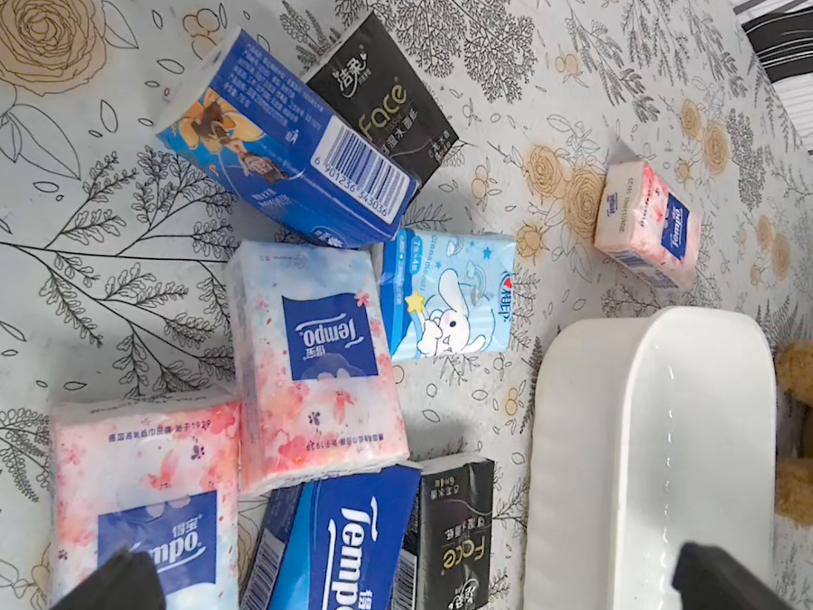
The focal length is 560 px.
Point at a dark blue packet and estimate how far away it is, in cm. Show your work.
Pixel: (333, 563)
Edges: (256, 554), (393, 589)
Size in pixels = √((393 - 256)² + (589 - 554)²) = 141 px
Real size ≈ 5.3 cm
Depth = focal length × real size / size in pixels = 560 × 5.3 / 141 = 21.0 cm
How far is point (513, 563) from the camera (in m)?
0.297
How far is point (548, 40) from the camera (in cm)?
31.9
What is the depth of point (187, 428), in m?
0.171
